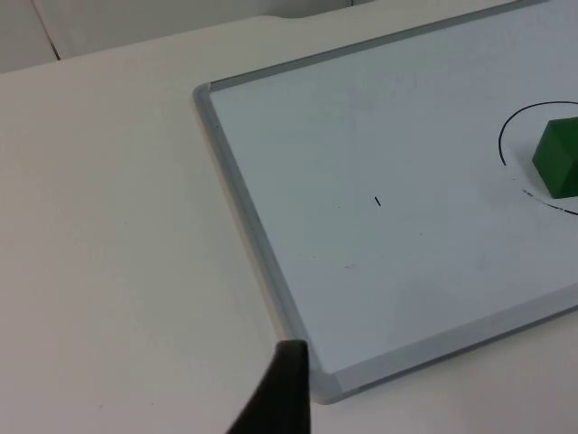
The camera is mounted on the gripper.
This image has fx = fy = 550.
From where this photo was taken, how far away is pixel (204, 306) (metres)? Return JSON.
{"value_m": 0.452}

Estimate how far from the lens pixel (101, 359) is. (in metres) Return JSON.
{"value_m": 0.428}

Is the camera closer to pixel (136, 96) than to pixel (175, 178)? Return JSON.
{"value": false}

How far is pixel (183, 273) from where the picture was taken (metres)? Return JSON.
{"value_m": 0.475}

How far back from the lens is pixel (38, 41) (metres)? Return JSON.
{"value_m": 0.670}

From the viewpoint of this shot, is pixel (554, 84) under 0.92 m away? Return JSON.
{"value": true}

